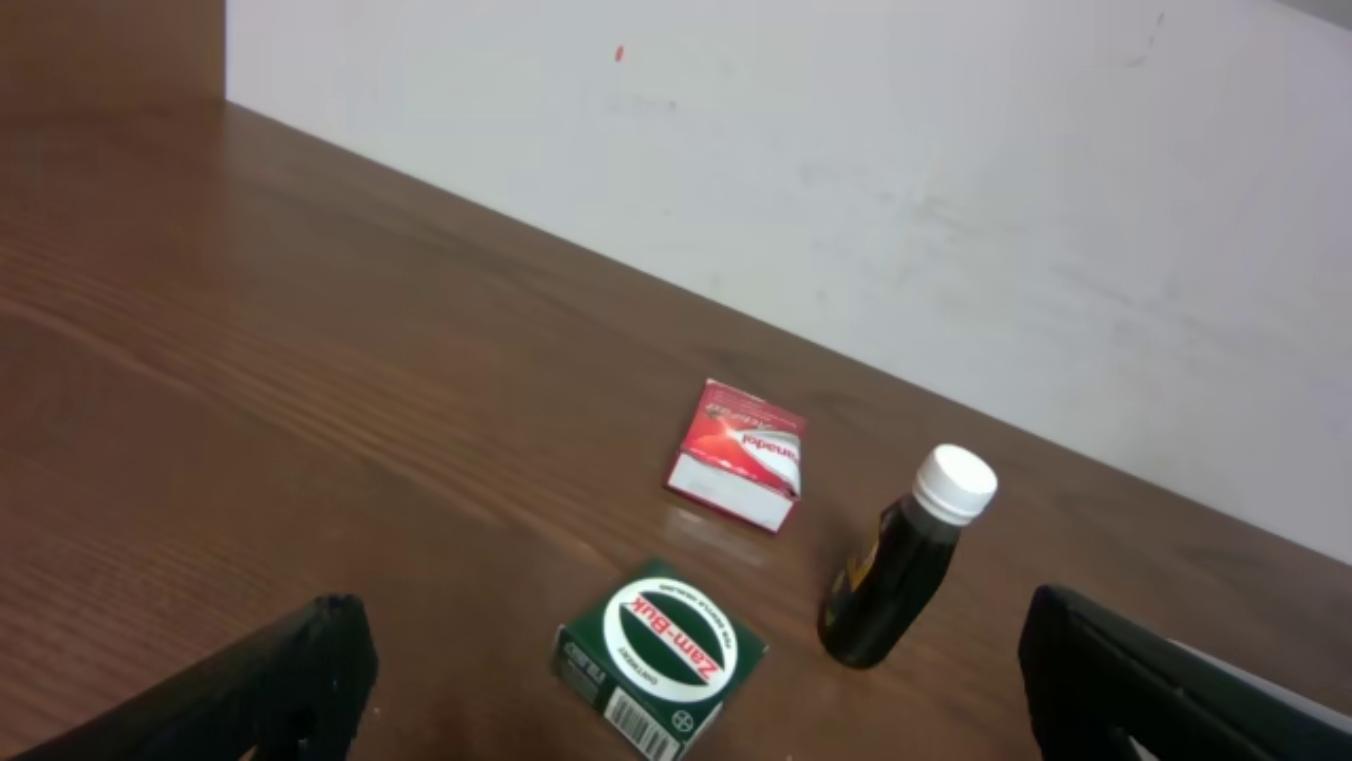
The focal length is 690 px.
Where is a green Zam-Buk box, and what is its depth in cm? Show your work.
Location: (655, 654)
Endpoints: (598, 605), (718, 712)
Size in pixels = sqrt((718 - 598)**2 + (712 - 605)**2) = 161 px
Physical size ~ 6.0 cm
Depth = focal length * physical size / size in pixels = 690 * 6.0 / 161 = 25.7 cm
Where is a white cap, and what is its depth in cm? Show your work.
Location: (955, 478)
Endpoints: (924, 465), (986, 506)
Size in pixels = sqrt((986 - 924)**2 + (506 - 465)**2) = 74 px
Physical size ~ 2.9 cm
Depth = focal length * physical size / size in pixels = 690 * 2.9 / 74 = 27.0 cm
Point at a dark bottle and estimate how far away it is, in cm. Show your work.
Location: (884, 584)
Endpoints: (877, 537), (941, 583)
Size in pixels = sqrt((941 - 877)**2 + (583 - 537)**2) = 79 px
Physical size ~ 3.3 cm
Depth = focal length * physical size / size in pixels = 690 * 3.3 / 79 = 28.8 cm
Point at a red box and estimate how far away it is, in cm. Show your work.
Location: (740, 457)
Endpoints: (687, 433), (799, 478)
Size in pixels = sqrt((799 - 687)**2 + (478 - 433)**2) = 121 px
Physical size ~ 6.5 cm
Depth = focal length * physical size / size in pixels = 690 * 6.5 / 121 = 37.1 cm
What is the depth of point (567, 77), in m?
0.55
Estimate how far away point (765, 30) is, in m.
0.50
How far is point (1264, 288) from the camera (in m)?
0.51
